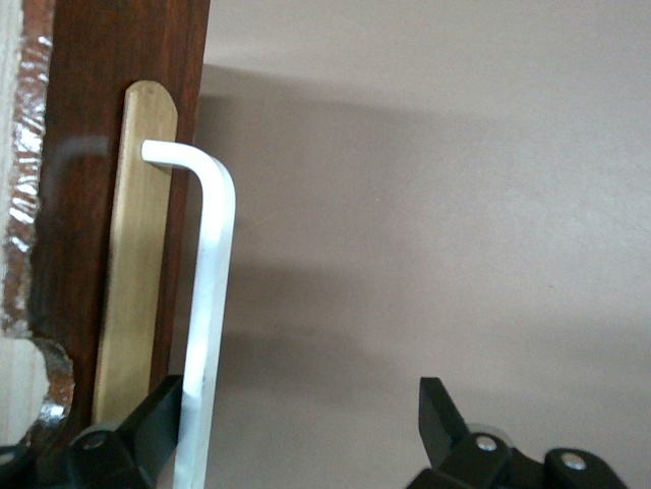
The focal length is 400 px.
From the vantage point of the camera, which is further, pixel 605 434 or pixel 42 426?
pixel 605 434

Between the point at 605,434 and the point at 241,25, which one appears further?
the point at 241,25

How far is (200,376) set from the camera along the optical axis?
0.444 feet

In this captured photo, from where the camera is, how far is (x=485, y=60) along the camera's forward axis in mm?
259

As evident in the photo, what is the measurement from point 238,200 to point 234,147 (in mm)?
39

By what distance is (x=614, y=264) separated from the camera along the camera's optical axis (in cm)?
24.7

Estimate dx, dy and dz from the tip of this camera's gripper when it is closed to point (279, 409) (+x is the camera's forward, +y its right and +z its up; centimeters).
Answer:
(12.3, -2.6, -5.4)

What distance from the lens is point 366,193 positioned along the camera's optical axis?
0.274m

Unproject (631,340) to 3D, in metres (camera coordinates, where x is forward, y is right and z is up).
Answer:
(0.246, 0.190, -0.058)

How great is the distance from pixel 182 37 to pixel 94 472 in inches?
5.93

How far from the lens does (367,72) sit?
0.273 metres

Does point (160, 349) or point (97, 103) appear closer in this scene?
point (97, 103)

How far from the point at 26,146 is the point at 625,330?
31.3cm

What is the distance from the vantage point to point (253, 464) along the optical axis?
0.291 meters

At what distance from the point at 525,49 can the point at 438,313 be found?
0.182 meters

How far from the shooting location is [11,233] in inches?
4.05

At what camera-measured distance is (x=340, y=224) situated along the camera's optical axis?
27.8cm

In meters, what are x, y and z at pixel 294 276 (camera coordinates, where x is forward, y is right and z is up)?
(0.284, -0.025, -0.020)

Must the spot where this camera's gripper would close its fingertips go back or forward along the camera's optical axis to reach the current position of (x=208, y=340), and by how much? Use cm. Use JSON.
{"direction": "back", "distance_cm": 3.0}

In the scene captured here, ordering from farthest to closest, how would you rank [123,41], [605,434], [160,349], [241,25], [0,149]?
[241,25]
[605,434]
[160,349]
[123,41]
[0,149]

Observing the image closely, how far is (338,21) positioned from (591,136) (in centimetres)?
18.5

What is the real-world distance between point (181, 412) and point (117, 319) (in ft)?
0.134

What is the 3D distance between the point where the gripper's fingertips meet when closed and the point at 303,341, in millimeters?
119

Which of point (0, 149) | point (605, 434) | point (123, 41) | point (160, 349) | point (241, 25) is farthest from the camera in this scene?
point (241, 25)

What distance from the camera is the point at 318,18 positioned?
10.95 inches

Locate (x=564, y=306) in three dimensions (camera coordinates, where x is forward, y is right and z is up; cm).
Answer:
(25.3, 15.2, -3.7)

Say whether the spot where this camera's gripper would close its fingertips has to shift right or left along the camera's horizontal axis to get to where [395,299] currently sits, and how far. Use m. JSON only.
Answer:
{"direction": "right", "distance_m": 0.056}
